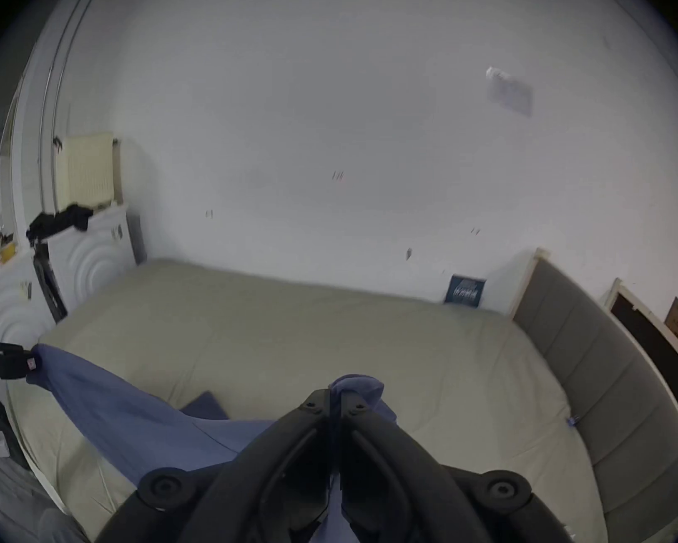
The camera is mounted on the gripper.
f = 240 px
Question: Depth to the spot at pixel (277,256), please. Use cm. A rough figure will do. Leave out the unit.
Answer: 109

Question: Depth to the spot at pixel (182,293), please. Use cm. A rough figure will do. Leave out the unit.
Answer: 86

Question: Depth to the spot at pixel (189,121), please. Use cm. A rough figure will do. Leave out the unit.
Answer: 87

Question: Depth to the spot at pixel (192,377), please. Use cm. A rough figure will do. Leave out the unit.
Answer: 51

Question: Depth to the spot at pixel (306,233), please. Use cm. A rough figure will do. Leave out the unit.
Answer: 103

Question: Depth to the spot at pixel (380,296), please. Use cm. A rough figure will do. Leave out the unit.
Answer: 100

